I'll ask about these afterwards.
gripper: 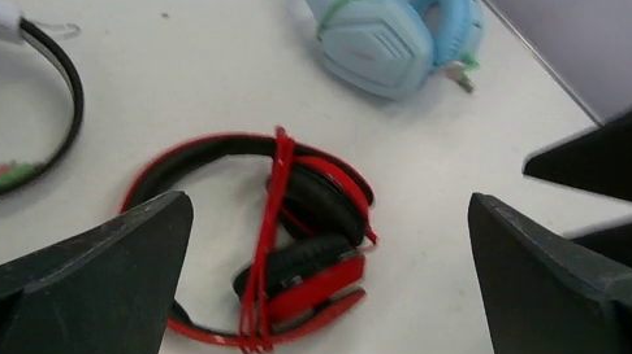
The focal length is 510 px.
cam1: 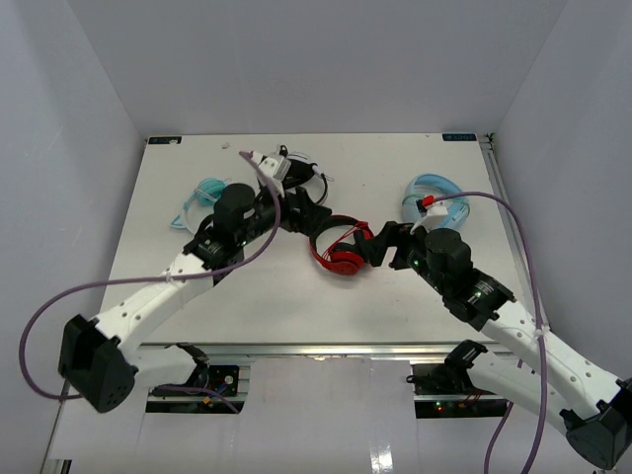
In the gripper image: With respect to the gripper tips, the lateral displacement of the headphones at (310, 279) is 1.8 cm left.
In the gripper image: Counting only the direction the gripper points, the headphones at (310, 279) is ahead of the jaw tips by 6.4 cm.
